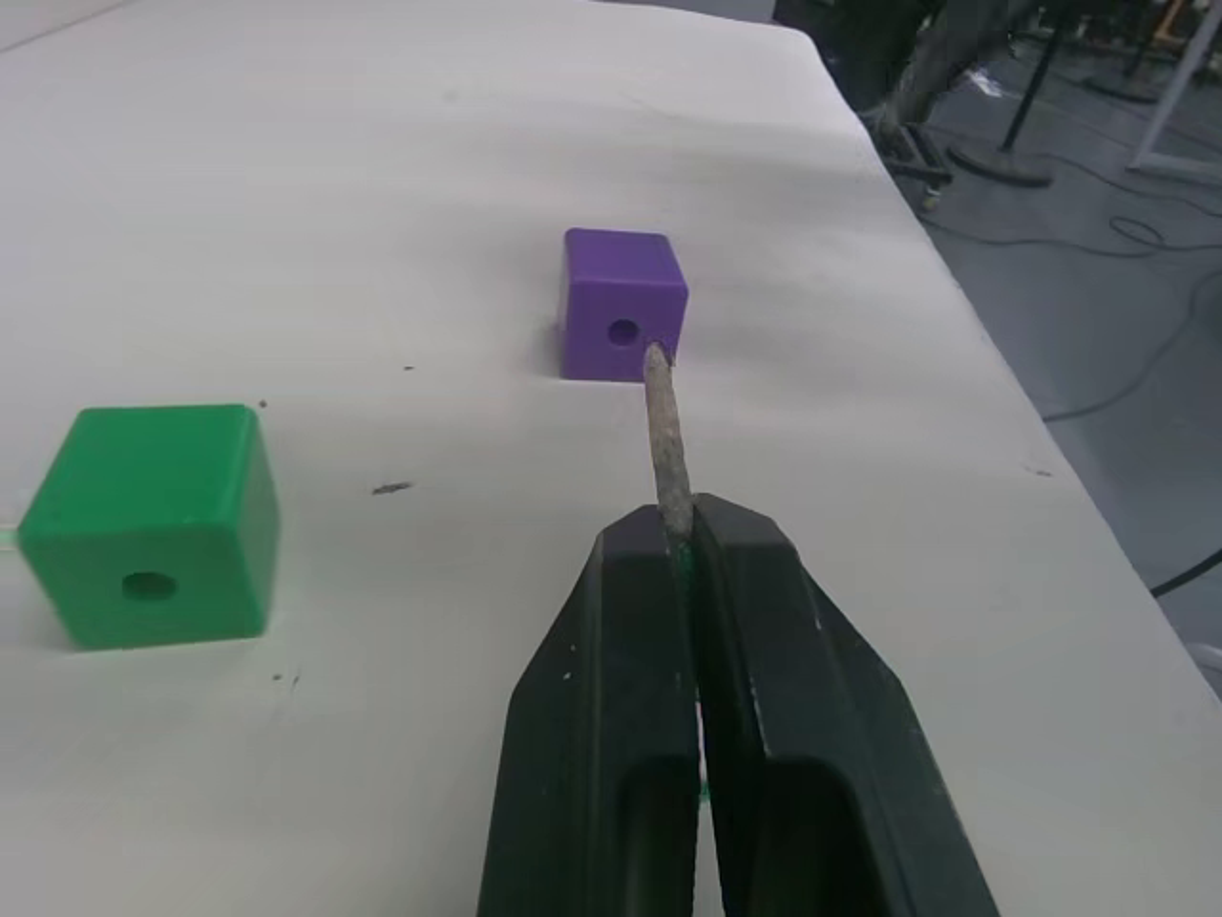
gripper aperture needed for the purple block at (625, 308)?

approximately 2.9 centimeters

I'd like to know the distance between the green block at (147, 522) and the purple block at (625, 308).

approximately 11.1 centimeters

